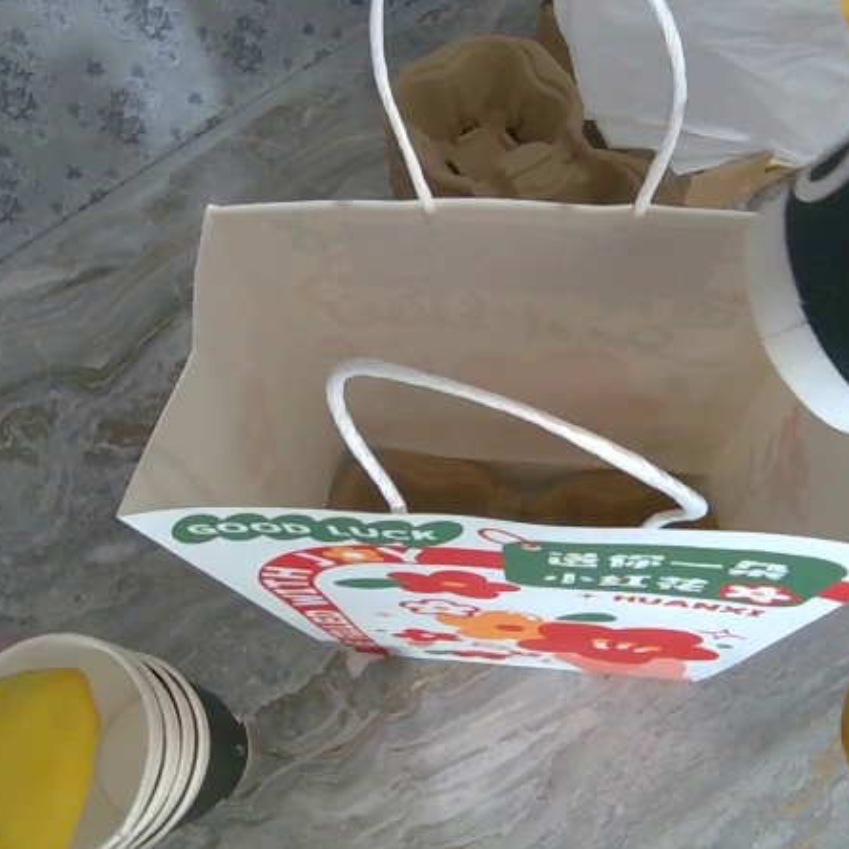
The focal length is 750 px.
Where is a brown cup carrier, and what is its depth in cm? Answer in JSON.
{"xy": [493, 109], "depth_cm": 47.0}
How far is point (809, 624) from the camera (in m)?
0.432
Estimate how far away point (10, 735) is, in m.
0.077
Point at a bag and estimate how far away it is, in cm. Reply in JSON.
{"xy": [603, 317], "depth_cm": 28.9}
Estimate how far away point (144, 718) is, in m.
0.363
